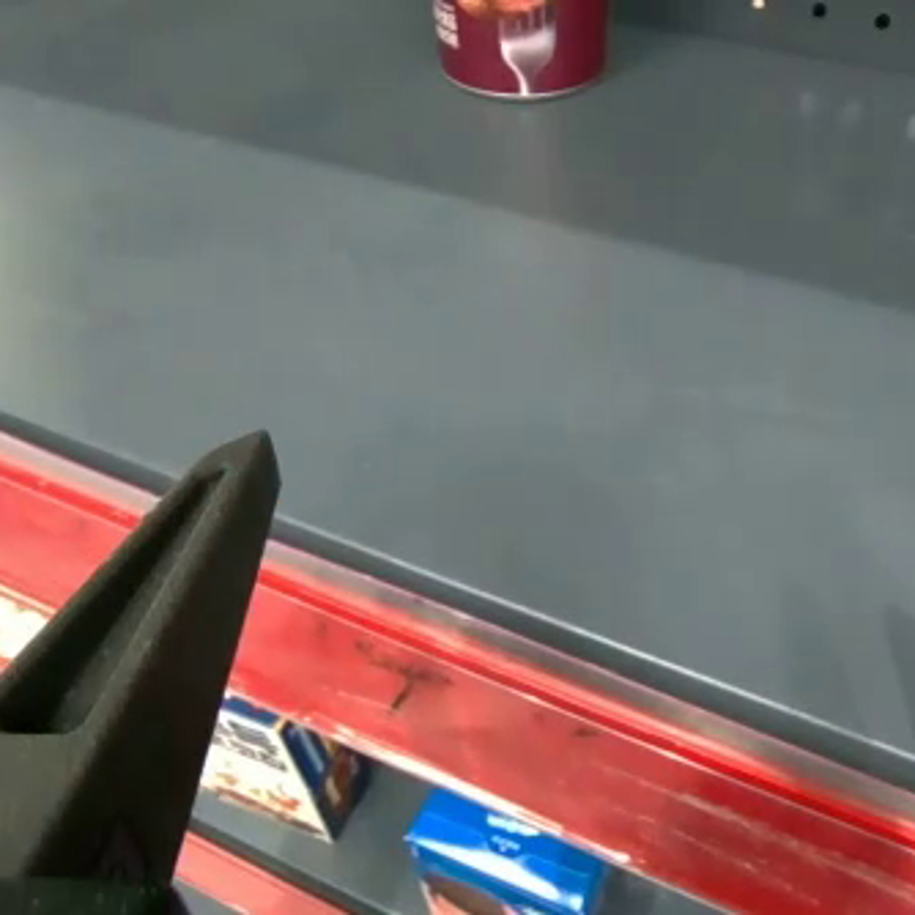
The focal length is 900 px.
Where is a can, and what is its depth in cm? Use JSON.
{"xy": [521, 45], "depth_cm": 35.5}
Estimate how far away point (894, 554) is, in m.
0.213
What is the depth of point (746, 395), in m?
0.249
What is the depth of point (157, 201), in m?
0.310
